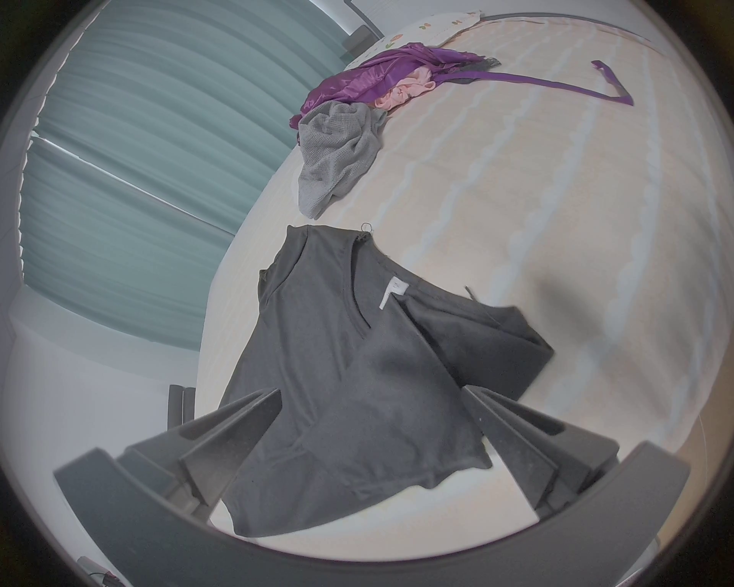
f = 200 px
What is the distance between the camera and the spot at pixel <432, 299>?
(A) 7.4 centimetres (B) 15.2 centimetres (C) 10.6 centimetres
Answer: (B)
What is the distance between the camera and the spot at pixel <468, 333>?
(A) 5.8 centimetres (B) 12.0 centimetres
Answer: (B)
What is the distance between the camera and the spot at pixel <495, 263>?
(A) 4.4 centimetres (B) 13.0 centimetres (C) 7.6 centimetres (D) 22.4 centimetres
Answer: (B)
